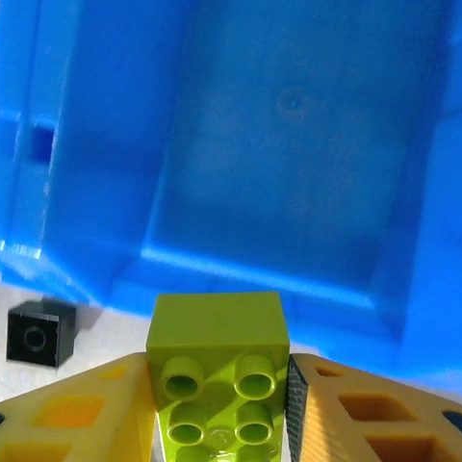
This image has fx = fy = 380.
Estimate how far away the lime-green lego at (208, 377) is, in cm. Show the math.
Physical span ≈ 3.0 cm
Edges: (152, 377), (286, 377)
Span in the image = 286 - 152 = 134 px
Distance from the camera = focal length * physical span / span in the image = 380 * 3.0 / 134 = 8.5 cm
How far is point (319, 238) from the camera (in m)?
0.206
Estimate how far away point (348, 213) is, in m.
0.202
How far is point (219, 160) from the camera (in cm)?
20.6
